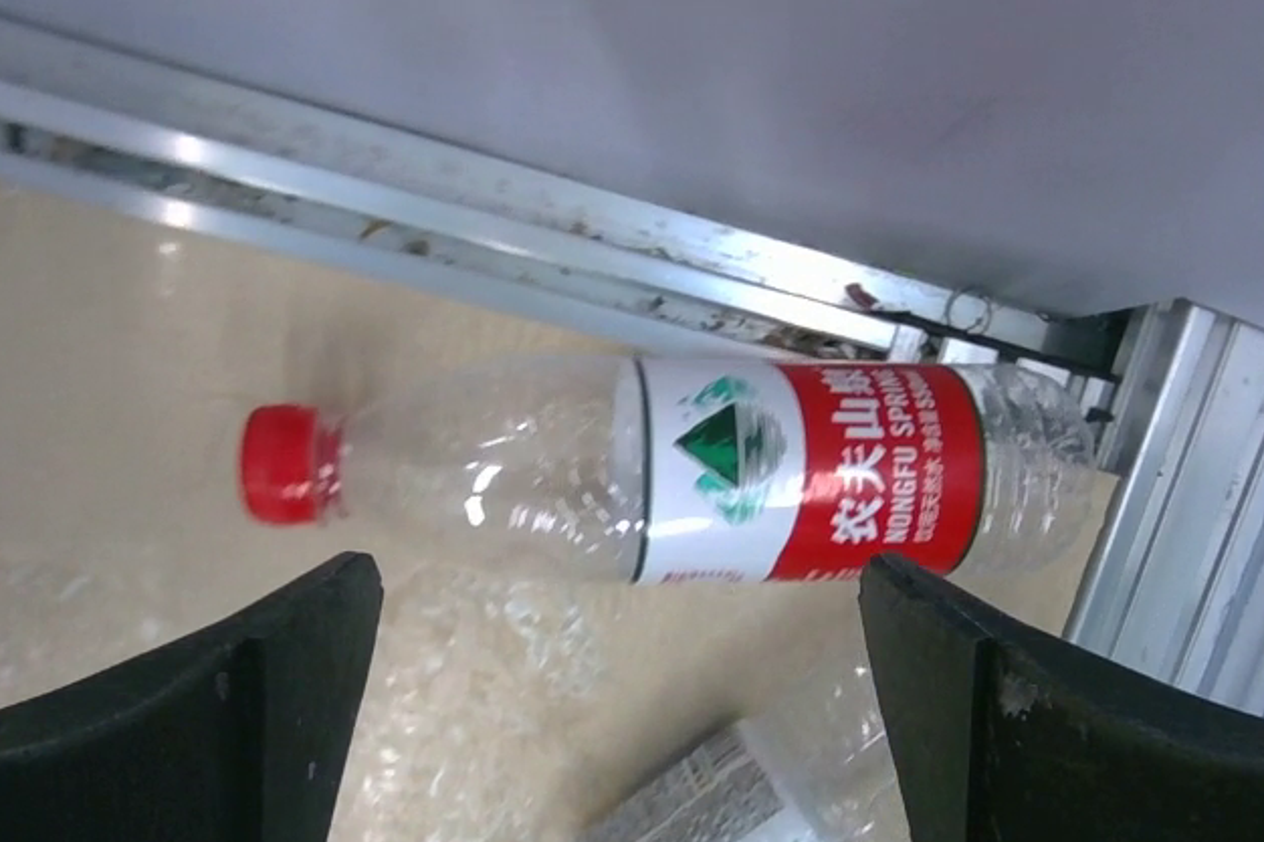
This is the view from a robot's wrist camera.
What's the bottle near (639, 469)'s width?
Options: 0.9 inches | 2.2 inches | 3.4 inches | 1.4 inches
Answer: 2.2 inches
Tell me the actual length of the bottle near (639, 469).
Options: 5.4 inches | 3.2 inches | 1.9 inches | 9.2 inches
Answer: 9.2 inches
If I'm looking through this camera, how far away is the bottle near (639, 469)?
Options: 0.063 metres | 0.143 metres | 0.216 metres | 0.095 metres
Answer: 0.216 metres
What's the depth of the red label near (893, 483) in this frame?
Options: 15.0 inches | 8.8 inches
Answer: 8.8 inches
